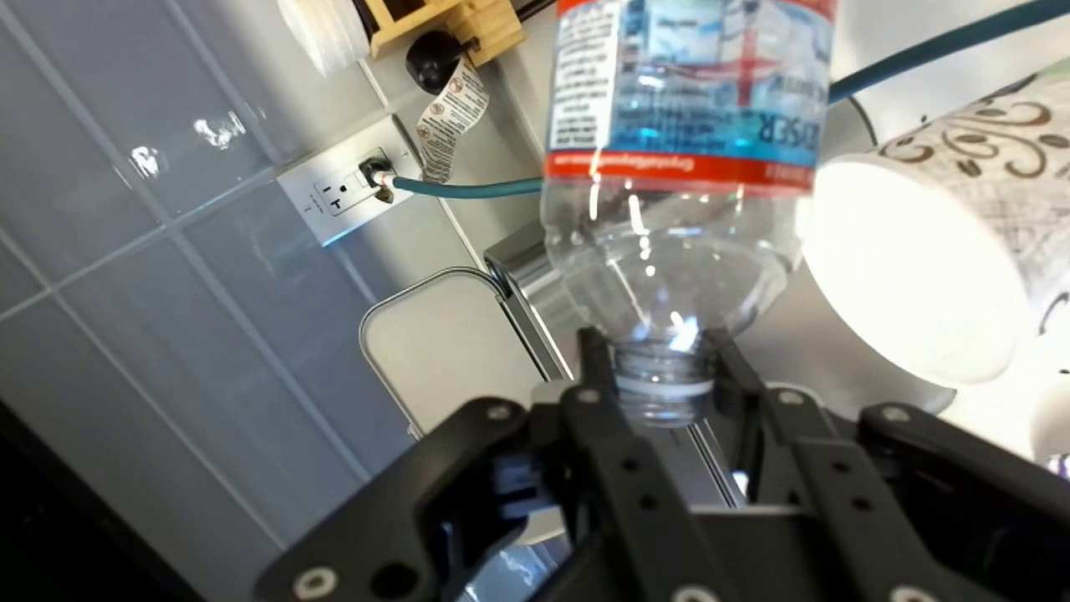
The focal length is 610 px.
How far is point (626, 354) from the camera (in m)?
0.152
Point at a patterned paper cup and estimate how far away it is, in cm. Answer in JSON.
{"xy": [986, 217], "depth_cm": 16.6}
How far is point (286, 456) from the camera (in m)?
0.579
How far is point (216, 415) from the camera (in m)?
0.551
